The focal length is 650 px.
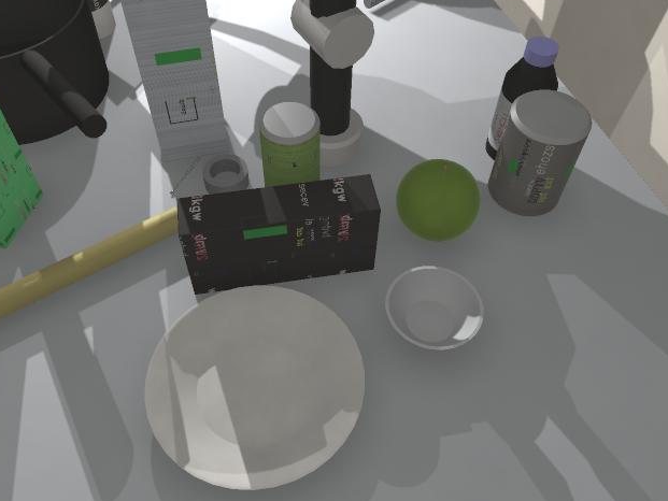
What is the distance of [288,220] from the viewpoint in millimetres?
548

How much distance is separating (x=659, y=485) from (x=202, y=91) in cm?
52.9

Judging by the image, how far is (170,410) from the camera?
527mm

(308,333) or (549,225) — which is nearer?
(308,333)

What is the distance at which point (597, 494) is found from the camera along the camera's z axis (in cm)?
51.1

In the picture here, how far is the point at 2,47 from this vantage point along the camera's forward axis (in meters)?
0.818

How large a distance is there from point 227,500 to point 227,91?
476 mm

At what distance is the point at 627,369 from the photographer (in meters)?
0.574

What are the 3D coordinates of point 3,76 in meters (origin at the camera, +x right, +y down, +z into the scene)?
(-0.334, -0.176, 0.648)

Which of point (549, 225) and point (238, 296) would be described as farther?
point (549, 225)

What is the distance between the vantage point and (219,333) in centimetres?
57.7

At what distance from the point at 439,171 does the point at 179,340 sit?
280 millimetres

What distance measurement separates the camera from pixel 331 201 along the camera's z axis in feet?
1.840

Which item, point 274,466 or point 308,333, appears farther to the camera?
point 308,333

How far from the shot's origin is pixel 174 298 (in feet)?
1.991

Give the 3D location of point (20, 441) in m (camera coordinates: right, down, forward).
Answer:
(-0.253, 0.154, 0.524)

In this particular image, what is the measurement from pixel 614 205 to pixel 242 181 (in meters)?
0.387
